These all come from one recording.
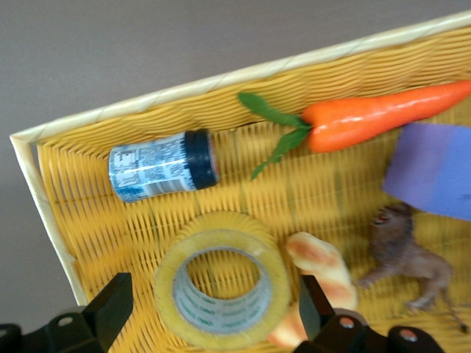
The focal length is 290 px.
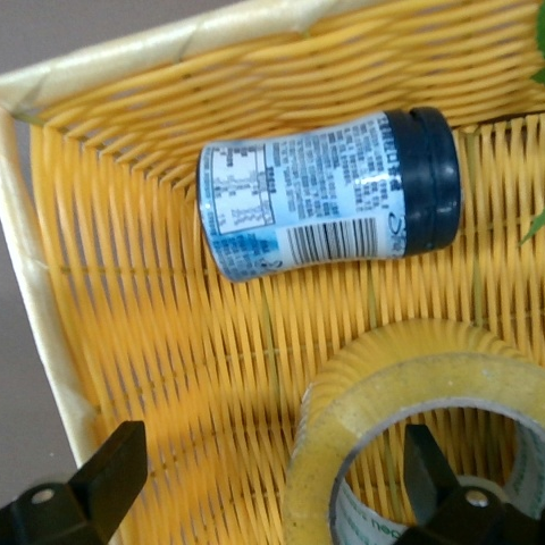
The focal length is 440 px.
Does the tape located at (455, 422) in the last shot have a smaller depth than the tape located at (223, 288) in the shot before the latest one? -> yes
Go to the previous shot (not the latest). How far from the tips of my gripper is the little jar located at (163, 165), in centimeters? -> 9.6
